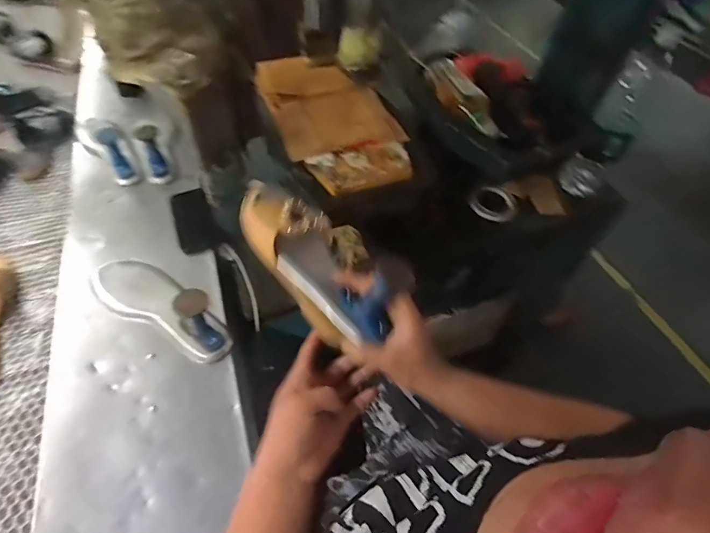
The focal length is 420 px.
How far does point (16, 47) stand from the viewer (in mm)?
1194

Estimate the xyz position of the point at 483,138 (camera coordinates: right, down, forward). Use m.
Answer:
(0.237, -0.236, 0.771)

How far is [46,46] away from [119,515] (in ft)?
4.380

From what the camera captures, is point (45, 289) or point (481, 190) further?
point (481, 190)

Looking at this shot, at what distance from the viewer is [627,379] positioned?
4.021 ft

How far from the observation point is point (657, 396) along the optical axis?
1.199 m

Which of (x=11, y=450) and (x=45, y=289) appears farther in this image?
(x=45, y=289)

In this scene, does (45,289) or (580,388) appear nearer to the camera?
(45,289)

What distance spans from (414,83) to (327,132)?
10.89 inches

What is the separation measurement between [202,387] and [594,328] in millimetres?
1095

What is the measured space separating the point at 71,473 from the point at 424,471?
0.421 m

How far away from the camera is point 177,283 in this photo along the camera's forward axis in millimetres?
678

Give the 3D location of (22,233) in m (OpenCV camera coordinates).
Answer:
(-0.607, -0.060, 0.758)

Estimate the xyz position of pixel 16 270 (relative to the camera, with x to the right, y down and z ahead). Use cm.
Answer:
(-57.8, 0.6, 70.8)

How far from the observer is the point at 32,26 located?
4.123 feet

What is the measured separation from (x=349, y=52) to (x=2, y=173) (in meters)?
0.780

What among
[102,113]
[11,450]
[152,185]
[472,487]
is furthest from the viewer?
[102,113]

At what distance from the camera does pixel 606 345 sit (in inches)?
47.94

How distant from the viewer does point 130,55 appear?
0.505 meters

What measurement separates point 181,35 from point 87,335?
0.441 meters

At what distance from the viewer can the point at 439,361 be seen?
0.464m

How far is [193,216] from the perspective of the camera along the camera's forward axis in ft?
2.455

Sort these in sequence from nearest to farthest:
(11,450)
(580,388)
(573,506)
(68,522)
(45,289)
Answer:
(573,506)
(68,522)
(11,450)
(45,289)
(580,388)
